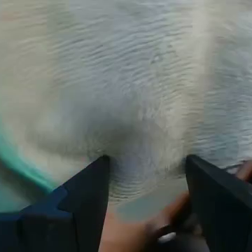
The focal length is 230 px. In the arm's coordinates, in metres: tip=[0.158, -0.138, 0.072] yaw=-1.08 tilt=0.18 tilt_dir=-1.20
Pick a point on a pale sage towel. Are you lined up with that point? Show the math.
Pale sage towel: pixel (143, 164)
Where the gripper would land: (146, 156)
Gap right in the picture ≈ -0.002 m
Gap up in the picture ≈ -0.004 m
Picture right, in the arm's axes = (cos(yaw), sin(yaw)) = (cos(-1.08), sin(-1.08)) = (0.471, -0.882)
Picture up, in the arm's axes = (-sin(yaw), cos(yaw)) = (0.882, 0.471)
Move = gap right × picture right + gap up × picture up = -0.002 × (0.471, -0.882) + (-0.004) × (0.882, 0.471) = (-0.004, 0.000) m
New position = tip + move = (0.158, -0.138) + (-0.004, 0.000) = (0.154, -0.138) m
Distance to move = √((-0.004)² + 0.000²) = 0.004 m
Lined up (within 0.02 m)? 0.004 < 0.02, so yes
